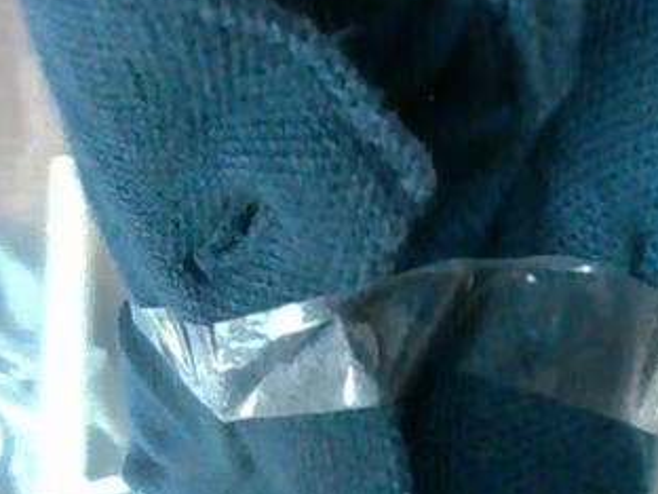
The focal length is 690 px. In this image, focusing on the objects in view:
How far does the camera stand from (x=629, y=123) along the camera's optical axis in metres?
0.085

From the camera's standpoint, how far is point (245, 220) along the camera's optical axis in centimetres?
8.6

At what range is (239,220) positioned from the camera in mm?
86

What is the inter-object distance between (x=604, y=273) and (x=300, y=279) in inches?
1.55

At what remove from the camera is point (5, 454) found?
28.8 cm

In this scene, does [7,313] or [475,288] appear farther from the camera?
[7,313]

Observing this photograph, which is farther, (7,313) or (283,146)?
(7,313)

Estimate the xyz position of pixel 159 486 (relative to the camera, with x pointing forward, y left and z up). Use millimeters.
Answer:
(127, 31, -44)

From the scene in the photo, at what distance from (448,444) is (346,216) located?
0.092 ft

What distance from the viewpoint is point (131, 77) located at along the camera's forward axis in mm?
81

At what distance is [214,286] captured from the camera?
8.7 cm

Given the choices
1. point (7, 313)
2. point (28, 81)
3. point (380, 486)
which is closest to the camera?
point (380, 486)

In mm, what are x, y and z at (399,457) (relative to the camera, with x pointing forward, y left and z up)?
(70, -7, -22)

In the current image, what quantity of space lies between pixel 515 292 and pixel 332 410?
2.7cm

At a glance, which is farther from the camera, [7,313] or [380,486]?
[7,313]

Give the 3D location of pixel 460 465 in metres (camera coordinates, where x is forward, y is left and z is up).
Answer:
(0.072, -0.014, -0.024)

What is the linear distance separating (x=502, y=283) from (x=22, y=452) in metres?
0.262

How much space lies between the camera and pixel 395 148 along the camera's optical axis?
0.255ft

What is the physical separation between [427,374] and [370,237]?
0.017 m

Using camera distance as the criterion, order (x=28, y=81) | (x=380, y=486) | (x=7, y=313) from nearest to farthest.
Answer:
(x=380, y=486) → (x=7, y=313) → (x=28, y=81)

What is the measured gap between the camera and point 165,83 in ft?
0.266

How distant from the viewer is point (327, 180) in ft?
0.262

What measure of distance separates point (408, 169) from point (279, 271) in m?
0.020
